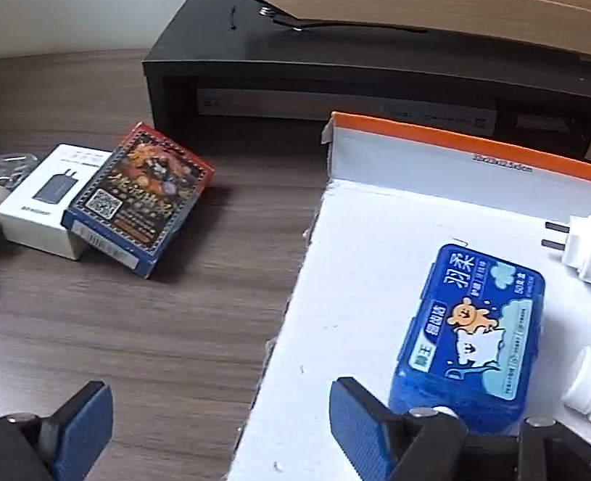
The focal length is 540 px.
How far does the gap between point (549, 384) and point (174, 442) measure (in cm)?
18.4

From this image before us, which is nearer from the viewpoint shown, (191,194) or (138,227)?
(138,227)

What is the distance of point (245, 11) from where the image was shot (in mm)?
398

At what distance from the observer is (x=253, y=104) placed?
0.413 m

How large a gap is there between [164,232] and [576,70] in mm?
315

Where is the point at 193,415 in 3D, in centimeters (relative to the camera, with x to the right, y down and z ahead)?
(-4.5, 7.9, 23.3)

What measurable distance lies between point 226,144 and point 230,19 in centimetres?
9.7

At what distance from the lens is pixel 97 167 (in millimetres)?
327

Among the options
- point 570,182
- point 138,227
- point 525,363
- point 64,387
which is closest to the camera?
point 525,363

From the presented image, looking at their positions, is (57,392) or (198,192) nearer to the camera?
(57,392)

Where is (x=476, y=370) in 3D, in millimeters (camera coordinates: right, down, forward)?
(77, 53, 213)

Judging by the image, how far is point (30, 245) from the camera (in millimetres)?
304

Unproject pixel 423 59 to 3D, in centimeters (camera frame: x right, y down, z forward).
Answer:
(8.8, -11.9, 34.0)

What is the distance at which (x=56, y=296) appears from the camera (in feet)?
0.923

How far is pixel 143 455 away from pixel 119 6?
1.544ft

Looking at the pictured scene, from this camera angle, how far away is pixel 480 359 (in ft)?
0.715

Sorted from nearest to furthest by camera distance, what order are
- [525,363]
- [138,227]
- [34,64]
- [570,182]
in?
[525,363]
[138,227]
[570,182]
[34,64]

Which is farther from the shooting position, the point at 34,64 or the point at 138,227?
the point at 34,64

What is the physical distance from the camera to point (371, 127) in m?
0.331

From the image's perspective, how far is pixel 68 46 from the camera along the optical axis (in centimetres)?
54.6

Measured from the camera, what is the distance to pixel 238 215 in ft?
1.104

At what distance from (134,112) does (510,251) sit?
311 millimetres

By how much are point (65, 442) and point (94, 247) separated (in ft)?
0.780
